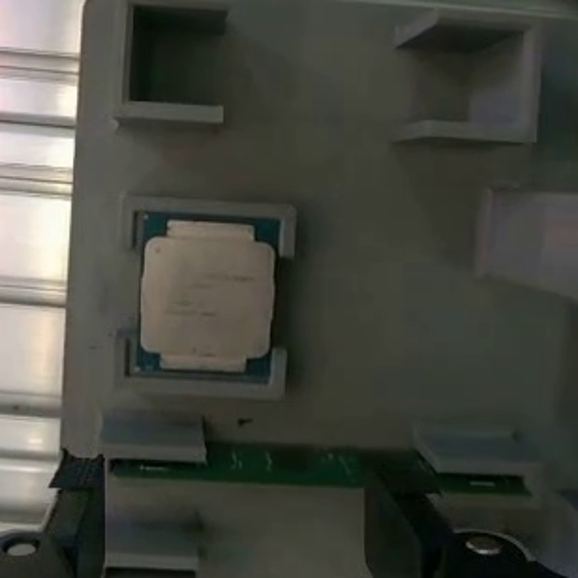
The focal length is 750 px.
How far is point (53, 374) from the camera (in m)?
0.263
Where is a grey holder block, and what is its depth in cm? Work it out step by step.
Location: (479, 60)
Edges: (465, 141), (469, 14)
Size in the image = √((469 − 465)² + (141 − 14)²) = 127 px
Real size ≈ 3.8 cm
Depth = focal length × real size / size in the image = 750 × 3.8 / 127 = 22.4 cm
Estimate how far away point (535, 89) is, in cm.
21.8
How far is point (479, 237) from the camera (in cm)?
25.8
